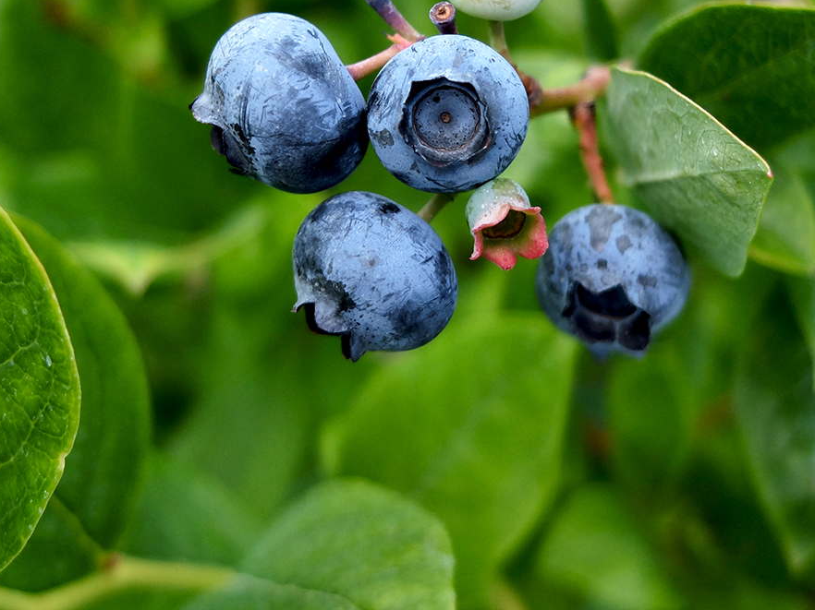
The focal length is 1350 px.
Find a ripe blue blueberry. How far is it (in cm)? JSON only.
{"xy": [283, 104], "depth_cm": 10.6}
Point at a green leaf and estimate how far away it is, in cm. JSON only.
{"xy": [97, 436], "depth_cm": 14.1}
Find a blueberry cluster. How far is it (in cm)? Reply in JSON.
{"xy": [427, 150], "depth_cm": 10.4}
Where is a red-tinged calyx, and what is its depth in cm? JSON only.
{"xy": [504, 223], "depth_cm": 10.9}
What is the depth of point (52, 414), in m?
0.117
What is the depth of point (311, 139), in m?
0.106
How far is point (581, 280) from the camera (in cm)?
11.5
